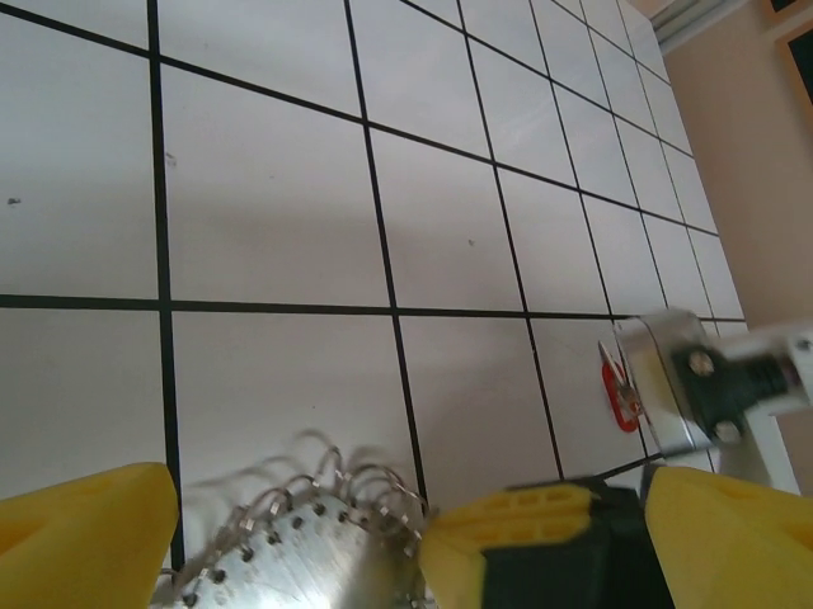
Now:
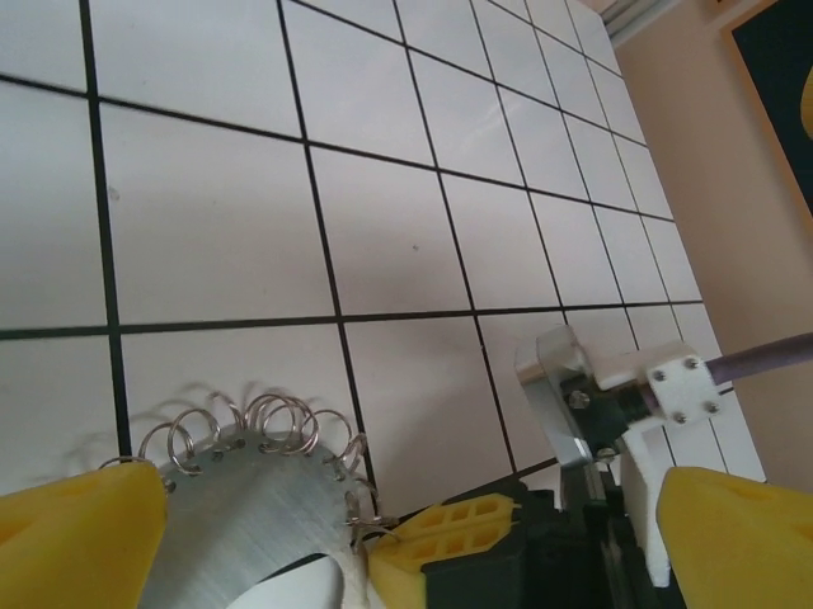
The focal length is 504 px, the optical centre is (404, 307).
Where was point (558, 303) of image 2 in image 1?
[607, 311]
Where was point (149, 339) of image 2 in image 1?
[201, 318]
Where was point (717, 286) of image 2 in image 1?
[757, 305]
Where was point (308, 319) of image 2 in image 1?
[362, 309]
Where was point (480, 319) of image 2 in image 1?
[533, 321]
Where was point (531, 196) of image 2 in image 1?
[583, 198]
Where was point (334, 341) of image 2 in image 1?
[388, 335]
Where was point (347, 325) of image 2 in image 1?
[402, 318]
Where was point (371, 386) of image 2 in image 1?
[424, 385]
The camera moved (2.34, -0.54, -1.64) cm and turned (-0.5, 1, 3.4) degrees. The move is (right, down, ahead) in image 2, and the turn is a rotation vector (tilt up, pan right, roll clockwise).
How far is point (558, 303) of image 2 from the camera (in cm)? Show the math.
Match in image 1: (607, 311)
Lens distortion: small
With the camera's turn undone = (607, 311) rotated by (0.5, -1, -3.4) degrees = (597, 295)
Shift in x = 597 - 558 = 39 px
Pixels from centre = 597 - 404 = 193 px
Depth = (focal length * move right - pixels from centre * move ahead) / shift = (504 * 2.34 - 193 * (-1.64)) / 39 = (1179.36 - (-316.52)) / 39 = 1495.88 / 39 = 38.4 cm
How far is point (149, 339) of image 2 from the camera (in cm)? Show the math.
Match in image 1: (201, 318)
Lens distortion: small
With the camera's turn undone = (201, 318) rotated by (0.5, -1, -3.4) degrees = (192, 326)
Shift in x = 192 - 149 = 43 px
Pixels from centre = 192 - 404 = -212 px
Depth = (focal length * move right - pixels from centre * move ahead) / shift = (504 * 2.34 - (-212) * (-1.64)) / 43 = (1179.36 - 347.68) / 43 = 831.68 / 43 = 19.3 cm
